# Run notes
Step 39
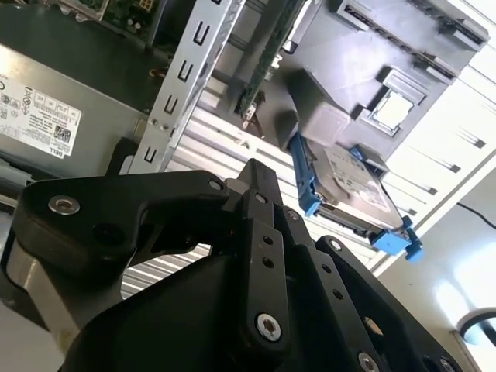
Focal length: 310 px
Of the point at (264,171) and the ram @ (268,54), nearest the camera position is the point at (264,171).
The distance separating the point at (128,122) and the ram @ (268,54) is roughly one hundred forty-one millimetres.
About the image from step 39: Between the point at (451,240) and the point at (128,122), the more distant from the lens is the point at (451,240).
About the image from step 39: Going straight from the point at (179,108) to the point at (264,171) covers seventy-one millimetres.
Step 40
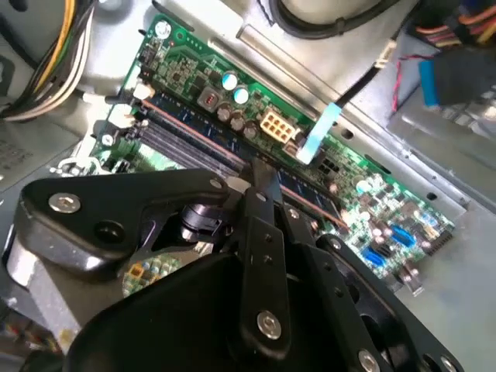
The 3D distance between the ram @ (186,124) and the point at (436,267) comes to two hundred six millimetres.
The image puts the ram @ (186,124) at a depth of one hundred sixty-three millimetres.
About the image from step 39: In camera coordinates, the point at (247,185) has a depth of one hundred thirty-seven millimetres.
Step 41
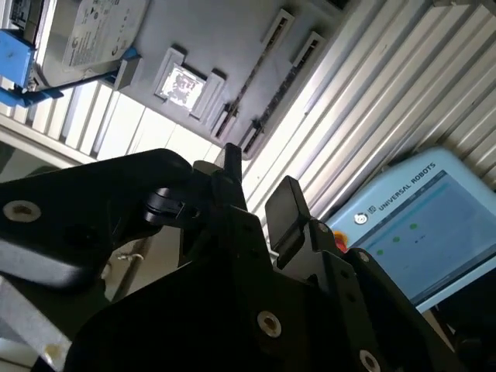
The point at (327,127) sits three hundred fifty-nine millimetres from the camera.
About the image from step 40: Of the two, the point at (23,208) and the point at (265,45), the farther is the point at (265,45).
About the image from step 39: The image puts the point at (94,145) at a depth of two hundred fourteen millimetres.
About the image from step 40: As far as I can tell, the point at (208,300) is seventy-two millimetres from the camera.
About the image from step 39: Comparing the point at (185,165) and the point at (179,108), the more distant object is the point at (185,165).
